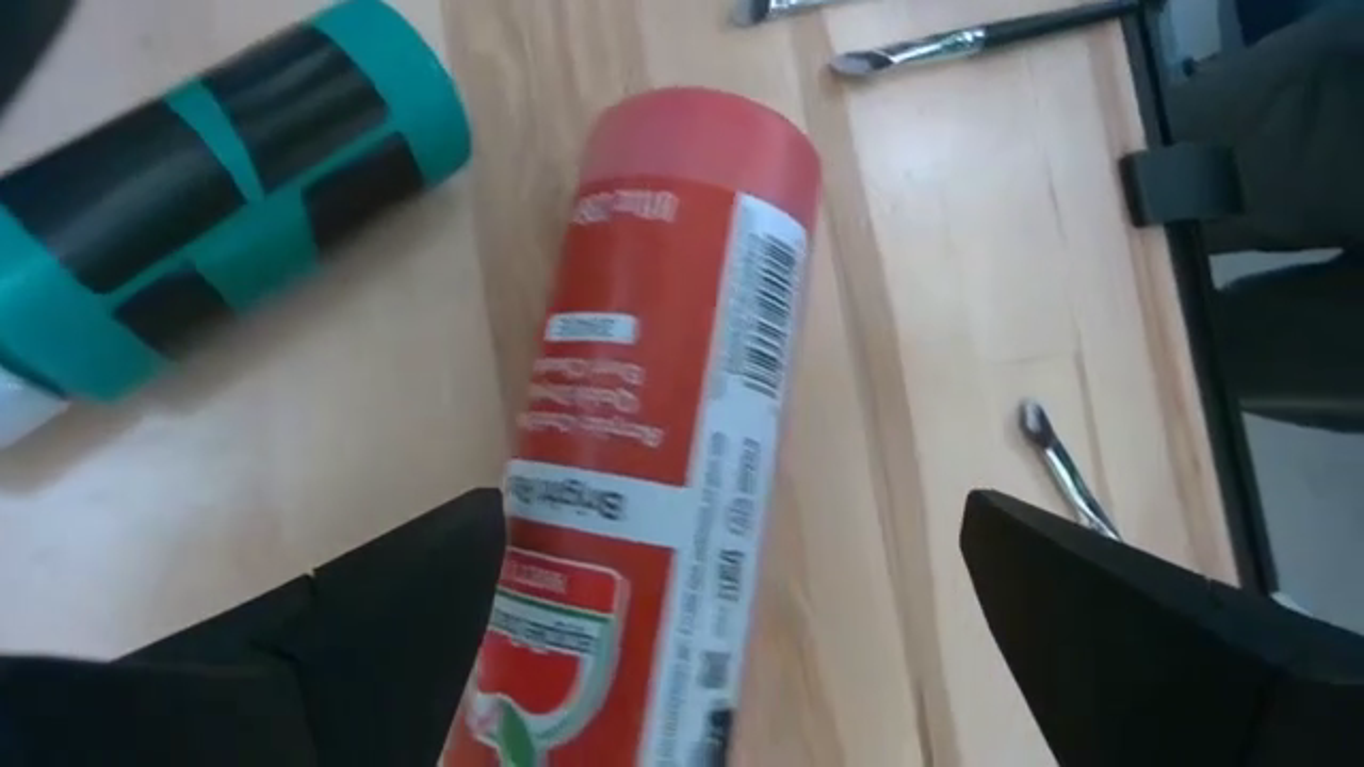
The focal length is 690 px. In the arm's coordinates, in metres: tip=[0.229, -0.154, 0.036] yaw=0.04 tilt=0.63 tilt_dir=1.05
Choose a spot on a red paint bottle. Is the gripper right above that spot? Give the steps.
Red paint bottle: at (642, 450)
Where the gripper would land: (744, 510)
Error right in the picture ≈ -0.018 m
Error up in the picture ≈ 0.009 m
Picture right, in the arm's axes = (cos(yaw), sin(yaw)) = (cos(0.04), sin(0.04)) = (0.999, 0.040)
Picture up, in the arm's axes = (-sin(yaw), cos(yaw)) = (-0.040, 0.999)
Move = error right × picture right + error up × picture up = -0.018 × (0.999, 0.040) + 0.009 × (-0.040, 0.999) = (-0.018, 0.008) m
Target = tip + move = (0.229, -0.154) + (-0.018, 0.008) = (0.211, -0.146) m
Length of the move = √((-0.018)² + 0.008²) = 0.01970 m
Lined up (within 0.02 m)? 0.01970 < 0.02, so yes
